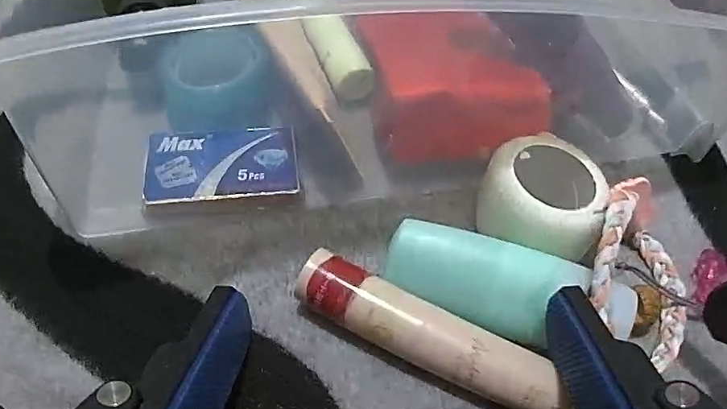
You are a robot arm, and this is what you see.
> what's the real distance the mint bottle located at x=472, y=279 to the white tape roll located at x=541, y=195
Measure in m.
roughly 0.031 metres
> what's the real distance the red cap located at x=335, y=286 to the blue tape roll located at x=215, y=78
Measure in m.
roughly 0.056 metres
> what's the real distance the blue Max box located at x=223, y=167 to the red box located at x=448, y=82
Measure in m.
roughly 0.061 metres
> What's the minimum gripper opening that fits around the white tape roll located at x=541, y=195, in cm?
roughly 3.5 centimetres
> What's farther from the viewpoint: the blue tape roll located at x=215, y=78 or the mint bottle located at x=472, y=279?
the mint bottle
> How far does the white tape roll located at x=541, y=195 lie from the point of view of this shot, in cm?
roughly 13.4 centimetres
